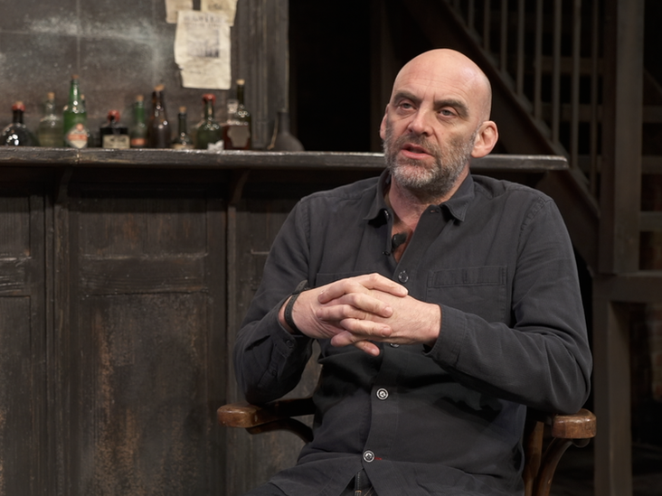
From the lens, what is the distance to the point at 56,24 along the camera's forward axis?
23.1ft

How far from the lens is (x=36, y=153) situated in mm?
5236

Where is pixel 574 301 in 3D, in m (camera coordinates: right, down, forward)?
(0.48, 0.10, 3.58)

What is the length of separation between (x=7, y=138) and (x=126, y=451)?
1.52m

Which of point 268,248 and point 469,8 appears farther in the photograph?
point 469,8

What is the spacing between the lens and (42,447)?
18.4 feet

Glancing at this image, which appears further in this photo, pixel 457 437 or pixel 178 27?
pixel 178 27

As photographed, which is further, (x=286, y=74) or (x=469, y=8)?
(x=469, y=8)

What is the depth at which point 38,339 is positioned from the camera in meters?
5.61

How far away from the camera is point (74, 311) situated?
571 cm

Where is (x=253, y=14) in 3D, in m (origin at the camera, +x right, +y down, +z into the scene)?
(-0.32, -0.96, 7.53)

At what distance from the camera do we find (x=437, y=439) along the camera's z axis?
11.8ft

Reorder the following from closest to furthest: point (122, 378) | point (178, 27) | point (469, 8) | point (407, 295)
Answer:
point (407, 295) < point (122, 378) < point (178, 27) < point (469, 8)

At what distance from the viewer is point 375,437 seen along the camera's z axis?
358cm

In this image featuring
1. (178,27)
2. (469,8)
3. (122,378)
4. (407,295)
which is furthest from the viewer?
(469,8)

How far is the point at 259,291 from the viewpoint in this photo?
13.1 ft

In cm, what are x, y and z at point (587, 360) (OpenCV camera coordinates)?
(50, 22, 354)

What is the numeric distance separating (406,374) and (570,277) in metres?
0.38

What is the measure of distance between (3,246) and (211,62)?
2.09 m

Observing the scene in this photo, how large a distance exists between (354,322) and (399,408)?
41cm

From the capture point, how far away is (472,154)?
4.05 m

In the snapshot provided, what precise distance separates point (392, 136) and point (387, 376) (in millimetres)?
561

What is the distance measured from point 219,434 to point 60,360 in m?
0.72
